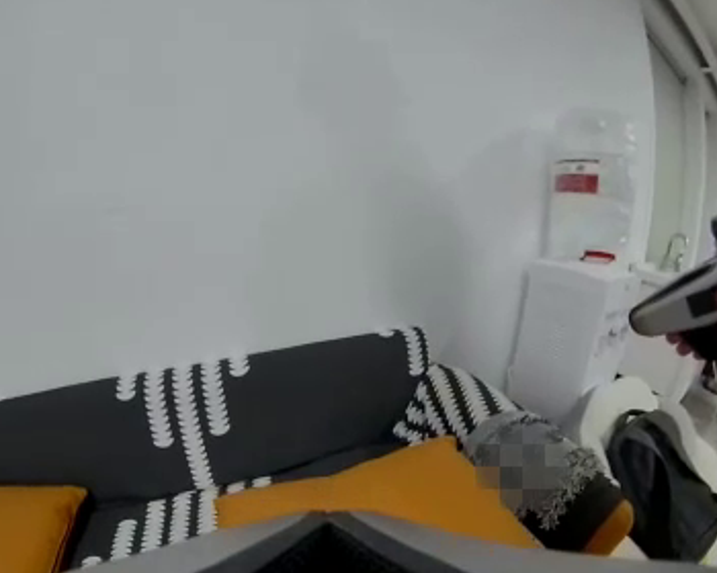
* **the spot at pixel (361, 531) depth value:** 7 centimetres
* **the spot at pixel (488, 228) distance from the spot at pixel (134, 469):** 112 centimetres
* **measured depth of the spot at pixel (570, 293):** 84 centimetres
